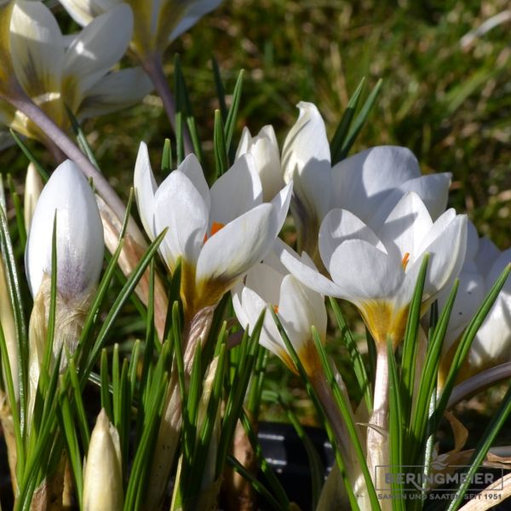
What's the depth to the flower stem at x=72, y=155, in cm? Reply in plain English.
In this image, the depth of the flower stem at x=72, y=155 is roughly 35.3 cm.

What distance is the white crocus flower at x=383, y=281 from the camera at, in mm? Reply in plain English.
From where the picture was taken, the white crocus flower at x=383, y=281 is about 308 mm away.

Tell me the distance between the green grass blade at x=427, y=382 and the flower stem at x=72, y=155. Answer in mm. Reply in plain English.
Taking depth into account, the green grass blade at x=427, y=382 and the flower stem at x=72, y=155 are 122 mm apart.

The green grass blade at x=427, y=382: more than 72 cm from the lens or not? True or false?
false

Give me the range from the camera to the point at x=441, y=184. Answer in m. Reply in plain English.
From where the picture was taken, the point at x=441, y=184 is about 0.348 m away.

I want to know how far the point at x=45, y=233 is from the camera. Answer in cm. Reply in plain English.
Relative to the camera, the point at x=45, y=233 sits at a depth of 31.8 cm.

